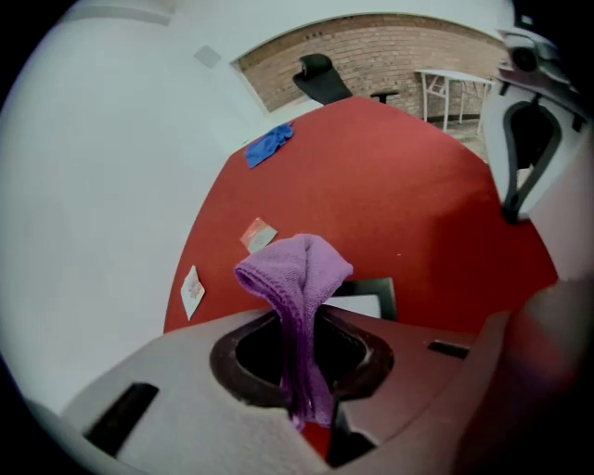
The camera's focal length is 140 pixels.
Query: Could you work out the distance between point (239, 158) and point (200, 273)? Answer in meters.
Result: 0.576
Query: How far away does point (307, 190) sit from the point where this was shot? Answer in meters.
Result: 0.262
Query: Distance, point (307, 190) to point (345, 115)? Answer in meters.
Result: 0.402
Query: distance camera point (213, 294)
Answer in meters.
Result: 0.234
